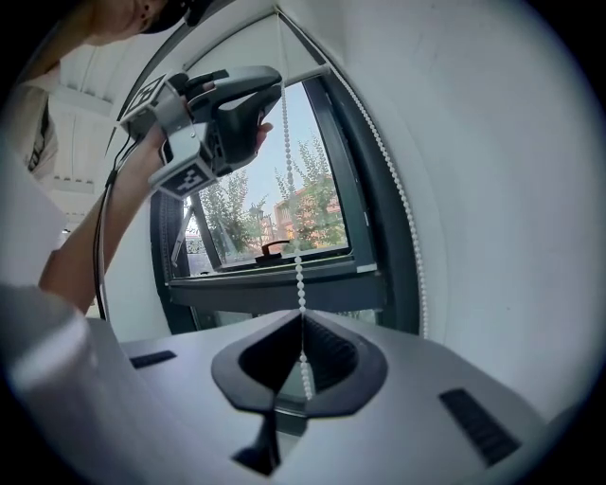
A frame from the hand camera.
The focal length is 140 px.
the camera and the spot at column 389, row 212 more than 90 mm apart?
Yes
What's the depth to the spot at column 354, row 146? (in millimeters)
208 mm
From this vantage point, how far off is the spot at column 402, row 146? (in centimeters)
12.7 cm
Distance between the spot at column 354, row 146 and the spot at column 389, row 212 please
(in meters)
0.130 m
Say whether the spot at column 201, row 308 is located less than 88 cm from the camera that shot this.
Yes
